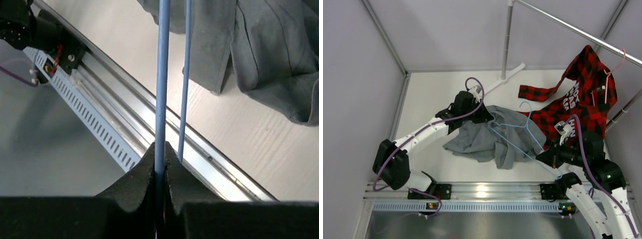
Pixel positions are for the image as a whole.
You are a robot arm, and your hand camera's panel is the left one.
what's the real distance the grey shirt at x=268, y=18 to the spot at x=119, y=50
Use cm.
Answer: 28.6cm.
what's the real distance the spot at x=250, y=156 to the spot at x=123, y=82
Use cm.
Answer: 24.3cm.
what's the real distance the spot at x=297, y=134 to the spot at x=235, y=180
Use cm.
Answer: 9.4cm.
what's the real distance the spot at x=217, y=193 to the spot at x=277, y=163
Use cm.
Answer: 8.7cm.
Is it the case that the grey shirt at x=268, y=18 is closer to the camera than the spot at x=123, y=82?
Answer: Yes.
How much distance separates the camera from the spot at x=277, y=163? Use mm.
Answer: 307mm.
